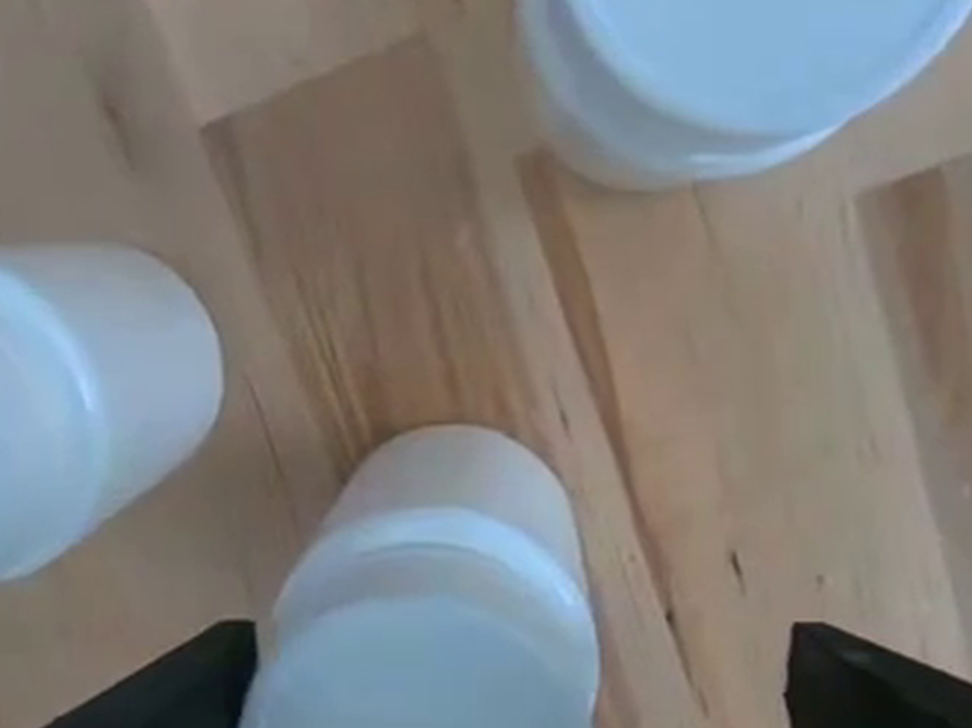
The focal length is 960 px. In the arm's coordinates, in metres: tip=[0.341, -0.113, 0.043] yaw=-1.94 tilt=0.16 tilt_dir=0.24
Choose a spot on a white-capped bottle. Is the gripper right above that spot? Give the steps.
White-capped bottle: at (425, 670)
Spot straight below the gripper: (534, 658)
Gap right in the picture ≈ -0.010 m
Gap up in the picture ≈ 0.006 m
Picture right, in the arm's axes = (cos(yaw), sin(yaw)) = (cos(-1.94), sin(-1.94)) = (-0.361, -0.933)
Picture up, in the arm's axes = (-sin(yaw), cos(yaw)) = (0.933, -0.361)
Move = gap right × picture right + gap up × picture up = -0.010 × (-0.361, -0.933) + 0.006 × (0.933, -0.361) = (0.009, 0.007) m
Target = tip + move = (0.341, -0.113) + (0.009, 0.007) = (0.350, -0.106) m
Distance to move = √(0.009² + 0.007²) = 0.011 m
Lined up (within 0.02 m)? 0.011 < 0.02, so yes
